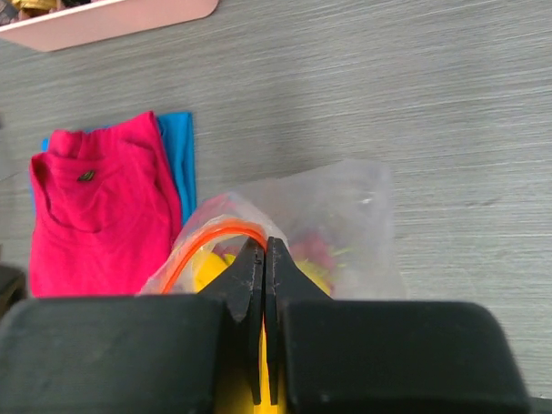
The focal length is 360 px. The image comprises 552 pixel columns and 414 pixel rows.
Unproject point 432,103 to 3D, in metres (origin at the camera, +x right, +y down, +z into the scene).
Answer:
(0.156, -0.103, 0.352)

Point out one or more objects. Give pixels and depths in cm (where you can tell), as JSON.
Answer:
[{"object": "small red fruit", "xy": [315, 248], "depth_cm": 36.7}, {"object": "red shirt", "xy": [99, 212], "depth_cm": 42.4}, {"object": "orange zip strip", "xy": [198, 243]}, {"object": "blue cloth", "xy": [176, 157], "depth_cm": 41.4}]

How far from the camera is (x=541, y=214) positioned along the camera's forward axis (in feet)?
1.079

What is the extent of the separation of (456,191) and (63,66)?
524mm

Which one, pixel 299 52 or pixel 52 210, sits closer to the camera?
pixel 299 52

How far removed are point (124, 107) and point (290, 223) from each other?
0.270m

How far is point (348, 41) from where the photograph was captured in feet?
1.224

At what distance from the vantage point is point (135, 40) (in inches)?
17.71

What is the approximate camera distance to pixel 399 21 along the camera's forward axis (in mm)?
358

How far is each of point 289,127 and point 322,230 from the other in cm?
12.0

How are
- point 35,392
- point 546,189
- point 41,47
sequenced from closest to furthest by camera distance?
1. point 35,392
2. point 546,189
3. point 41,47

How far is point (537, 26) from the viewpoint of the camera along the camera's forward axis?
12.75 inches

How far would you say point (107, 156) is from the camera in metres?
0.432

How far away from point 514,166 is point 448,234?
0.087m

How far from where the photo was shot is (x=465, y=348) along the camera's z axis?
0.032 metres

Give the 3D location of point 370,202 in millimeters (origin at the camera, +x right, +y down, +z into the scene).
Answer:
(97, -5, 367)

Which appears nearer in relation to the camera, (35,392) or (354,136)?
(35,392)

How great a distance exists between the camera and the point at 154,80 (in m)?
0.443
